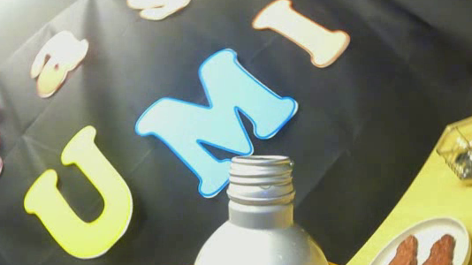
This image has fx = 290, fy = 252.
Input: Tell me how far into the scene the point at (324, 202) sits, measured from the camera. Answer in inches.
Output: Maybe 24.1 inches.
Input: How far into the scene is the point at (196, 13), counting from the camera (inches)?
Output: Approximately 32.8 inches.
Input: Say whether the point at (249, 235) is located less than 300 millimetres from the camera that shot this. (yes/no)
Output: Yes
